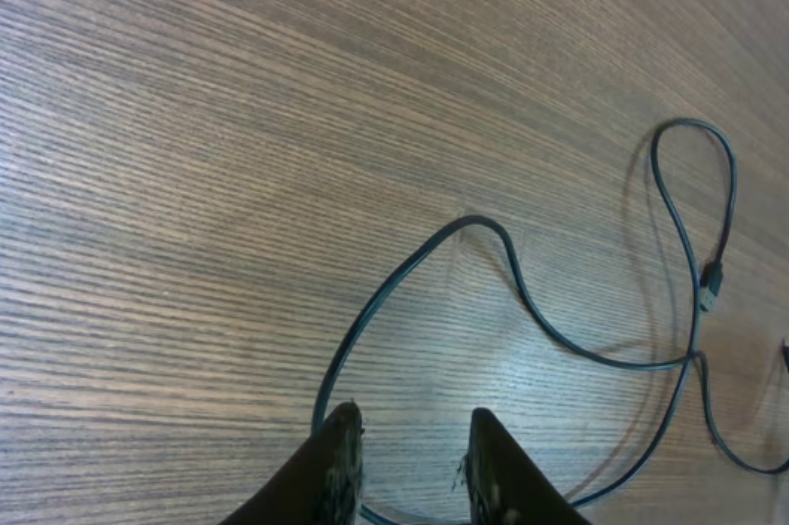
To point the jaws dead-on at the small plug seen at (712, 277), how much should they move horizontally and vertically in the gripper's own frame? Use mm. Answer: right: 191mm, down: 77mm
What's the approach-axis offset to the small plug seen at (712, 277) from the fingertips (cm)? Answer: 20.6cm
